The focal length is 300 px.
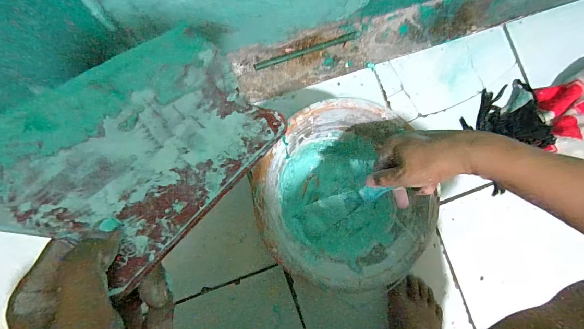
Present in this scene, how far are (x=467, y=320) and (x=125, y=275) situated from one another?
616 millimetres

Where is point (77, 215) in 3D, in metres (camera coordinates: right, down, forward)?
(-0.128, 0.031, 0.179)

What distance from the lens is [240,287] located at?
0.563m

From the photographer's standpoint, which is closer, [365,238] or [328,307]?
[365,238]

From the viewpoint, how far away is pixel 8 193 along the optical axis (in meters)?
0.174

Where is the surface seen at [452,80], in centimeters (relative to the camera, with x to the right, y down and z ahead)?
(32.8, -17.2, 61.3)

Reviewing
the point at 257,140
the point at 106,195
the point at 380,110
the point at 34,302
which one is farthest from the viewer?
the point at 380,110

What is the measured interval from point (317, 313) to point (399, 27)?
1.902ft

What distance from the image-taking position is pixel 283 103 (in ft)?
1.870

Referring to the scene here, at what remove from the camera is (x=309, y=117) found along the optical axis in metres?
0.412

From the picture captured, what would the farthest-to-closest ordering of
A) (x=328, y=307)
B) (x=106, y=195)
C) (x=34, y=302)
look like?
1. (x=328, y=307)
2. (x=106, y=195)
3. (x=34, y=302)

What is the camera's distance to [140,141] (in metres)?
0.212

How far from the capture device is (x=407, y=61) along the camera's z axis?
60.9 cm

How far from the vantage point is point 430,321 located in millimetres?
529

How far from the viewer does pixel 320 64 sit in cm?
59.1

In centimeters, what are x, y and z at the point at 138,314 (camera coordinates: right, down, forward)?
(-8.9, 8.7, 17.3)

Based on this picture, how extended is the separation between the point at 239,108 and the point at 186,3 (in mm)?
210

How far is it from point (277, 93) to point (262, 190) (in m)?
0.253

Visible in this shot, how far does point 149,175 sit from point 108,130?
0.045m

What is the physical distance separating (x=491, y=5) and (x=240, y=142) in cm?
68.3

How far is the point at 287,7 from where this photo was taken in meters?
0.457

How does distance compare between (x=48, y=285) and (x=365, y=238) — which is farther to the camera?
(x=365, y=238)

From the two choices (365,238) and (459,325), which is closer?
(365,238)
